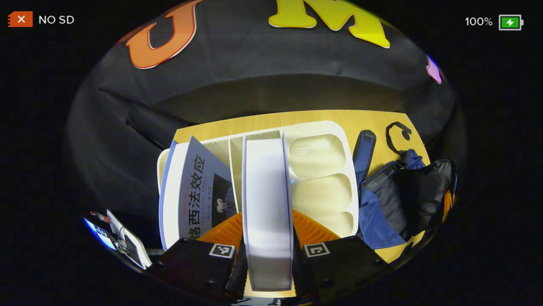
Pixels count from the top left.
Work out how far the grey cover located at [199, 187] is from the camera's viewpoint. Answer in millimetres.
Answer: roughly 131 millimeters
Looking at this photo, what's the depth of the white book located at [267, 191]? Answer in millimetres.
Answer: roughly 105 millimeters
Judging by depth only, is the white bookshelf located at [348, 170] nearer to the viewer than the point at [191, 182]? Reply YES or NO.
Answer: NO
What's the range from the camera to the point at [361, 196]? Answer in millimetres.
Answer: roughly 248 millimeters
